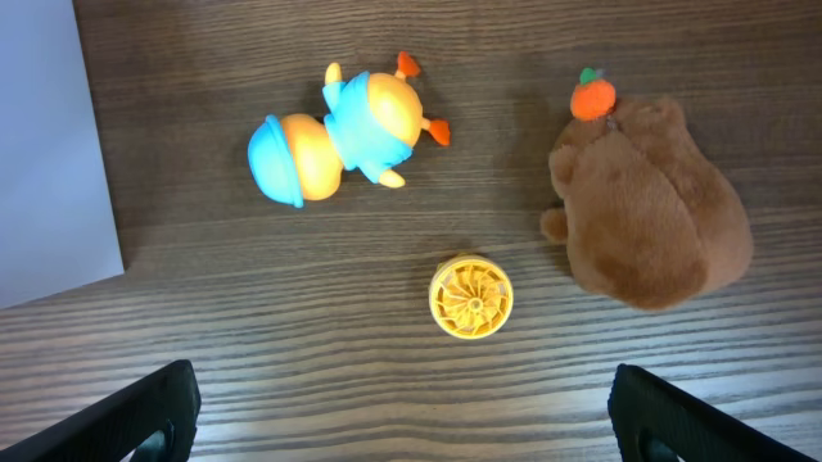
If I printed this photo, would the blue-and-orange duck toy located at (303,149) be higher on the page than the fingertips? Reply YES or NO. YES
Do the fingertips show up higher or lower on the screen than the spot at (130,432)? higher
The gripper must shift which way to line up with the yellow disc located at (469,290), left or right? right
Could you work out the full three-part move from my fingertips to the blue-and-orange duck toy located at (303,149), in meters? left by 0.057 m, then up by 0.017 m, then forward by 0.151 m
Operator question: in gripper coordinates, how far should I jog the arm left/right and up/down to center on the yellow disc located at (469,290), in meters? right by 0.036 m, then down by 0.067 m
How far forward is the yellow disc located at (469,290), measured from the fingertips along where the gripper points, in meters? 0.142 m
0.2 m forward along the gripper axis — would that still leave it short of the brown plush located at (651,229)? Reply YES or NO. NO
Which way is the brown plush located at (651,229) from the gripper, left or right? right
